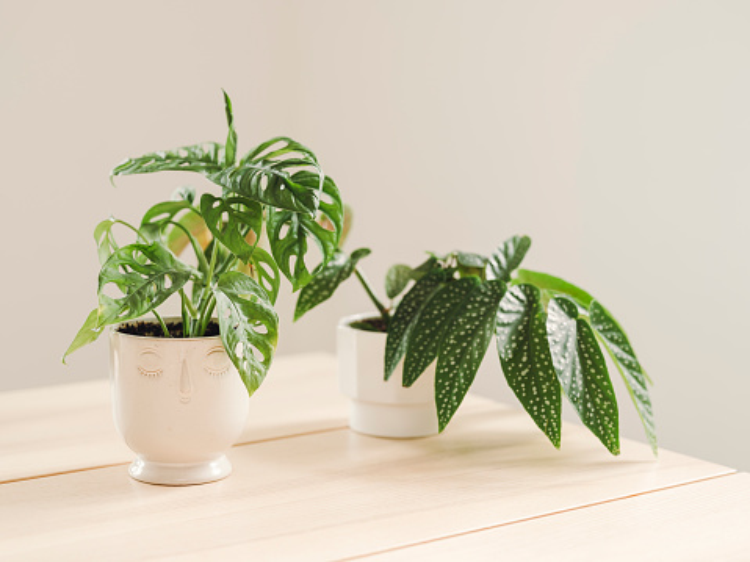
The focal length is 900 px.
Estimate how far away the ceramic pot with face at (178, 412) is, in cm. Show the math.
Edge pixels: (154, 319), (155, 485)
Physical size ≈ 17.1 cm
Apparent size = √((155 − 154)² + (485 − 319)²) = 166 px
Depth = focal length × physical size ÷ apparent size = 900 × 17.1 ÷ 166 = 92.7 cm
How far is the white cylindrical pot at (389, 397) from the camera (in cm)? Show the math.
Edge pixels: (379, 316), (379, 438)
Physical size ≈ 15.3 cm
Apparent size = 438 − 316 = 122 px
Depth = focal length × physical size ÷ apparent size = 900 × 15.3 ÷ 122 = 112.9 cm
